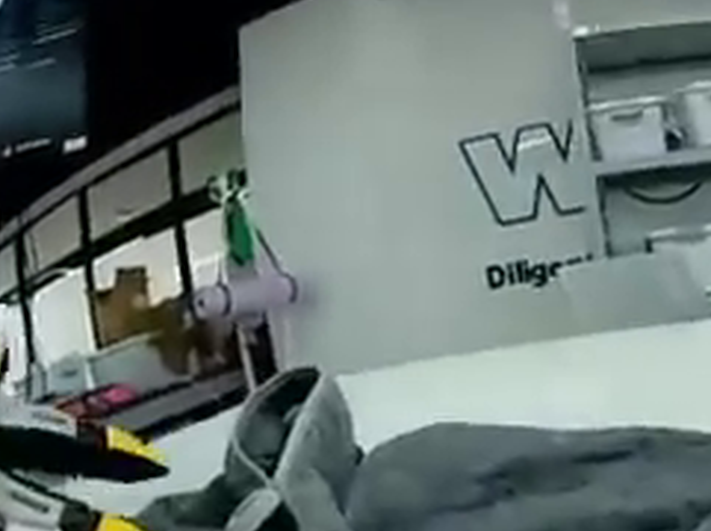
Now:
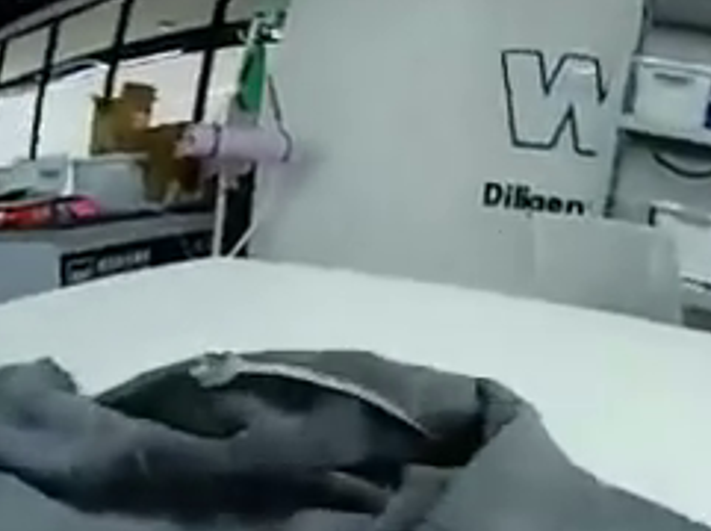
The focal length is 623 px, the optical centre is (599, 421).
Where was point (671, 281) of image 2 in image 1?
[692, 295]
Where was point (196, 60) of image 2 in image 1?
[168, 237]
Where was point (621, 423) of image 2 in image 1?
out of view
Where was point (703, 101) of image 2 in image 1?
[659, 129]
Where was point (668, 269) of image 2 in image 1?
[686, 285]
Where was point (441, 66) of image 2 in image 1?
[409, 173]
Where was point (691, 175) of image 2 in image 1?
[669, 201]
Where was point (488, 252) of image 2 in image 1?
[514, 321]
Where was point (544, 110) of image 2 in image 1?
[516, 185]
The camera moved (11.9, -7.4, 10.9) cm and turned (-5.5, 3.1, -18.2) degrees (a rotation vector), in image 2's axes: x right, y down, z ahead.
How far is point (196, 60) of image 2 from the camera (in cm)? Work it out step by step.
In image 1: (168, 237)
Lens distortion: too large to triangulate
Estimated depth ≈ 279.3 cm
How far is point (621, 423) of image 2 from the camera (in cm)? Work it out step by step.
In image 1: out of view, so can't triangulate
Estimated depth ≈ 55.9 cm
